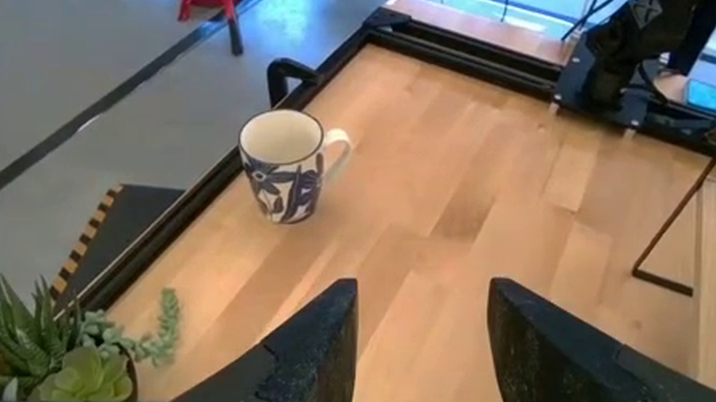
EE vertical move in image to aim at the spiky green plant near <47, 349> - Down
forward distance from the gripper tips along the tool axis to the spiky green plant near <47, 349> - 9.1 inches
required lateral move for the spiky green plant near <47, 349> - Left
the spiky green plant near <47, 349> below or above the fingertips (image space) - Below
